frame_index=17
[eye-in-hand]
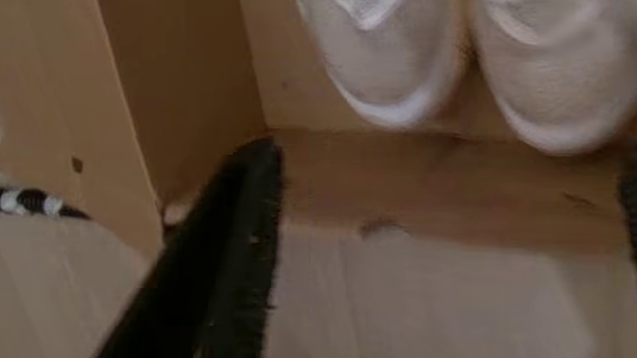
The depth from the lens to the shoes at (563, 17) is 38 centimetres.
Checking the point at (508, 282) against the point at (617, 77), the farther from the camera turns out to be the point at (508, 282).
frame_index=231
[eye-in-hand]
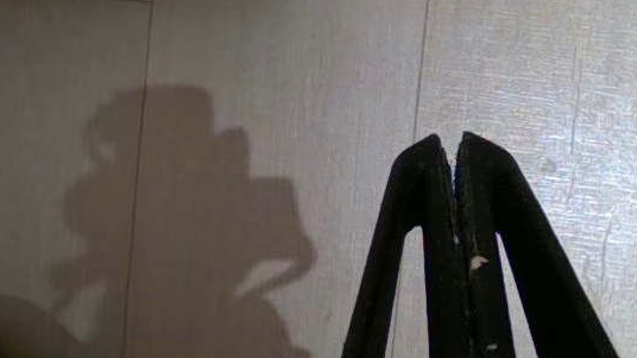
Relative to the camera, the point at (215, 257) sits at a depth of 59 centimetres.
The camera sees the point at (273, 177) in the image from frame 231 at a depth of 59 centimetres.
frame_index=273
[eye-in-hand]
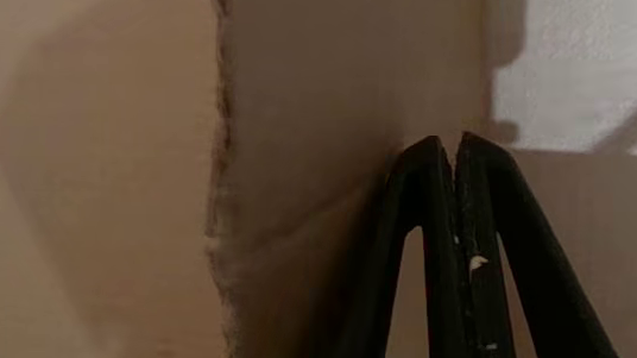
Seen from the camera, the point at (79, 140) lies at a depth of 24 centimetres.
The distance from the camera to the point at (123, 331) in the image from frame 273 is 25 centimetres.
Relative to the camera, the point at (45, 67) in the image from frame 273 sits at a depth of 23 centimetres.
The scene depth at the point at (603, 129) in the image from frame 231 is 56 centimetres.
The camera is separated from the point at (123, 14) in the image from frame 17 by 46 centimetres.
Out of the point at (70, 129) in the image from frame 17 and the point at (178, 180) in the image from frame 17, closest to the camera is the point at (178, 180) in the image from frame 17.
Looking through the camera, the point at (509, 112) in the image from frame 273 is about 19 centimetres away.
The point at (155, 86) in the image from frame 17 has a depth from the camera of 48 centimetres.
